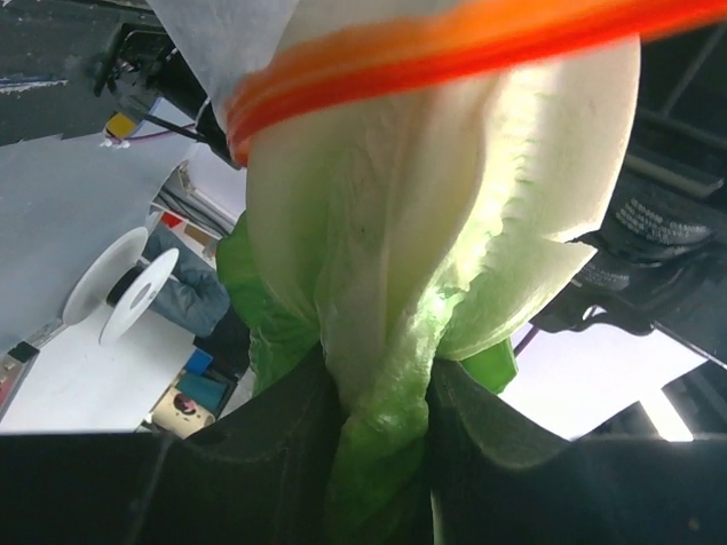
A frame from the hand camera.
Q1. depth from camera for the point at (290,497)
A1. Approximately 2.5 inches

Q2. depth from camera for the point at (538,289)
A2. Approximately 4.0 inches

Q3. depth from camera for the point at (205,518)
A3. Approximately 1.7 inches

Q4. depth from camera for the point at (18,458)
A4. Approximately 1.3 inches

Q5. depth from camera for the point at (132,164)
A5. Approximately 25.4 inches

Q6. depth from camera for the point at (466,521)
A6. Approximately 2.5 inches

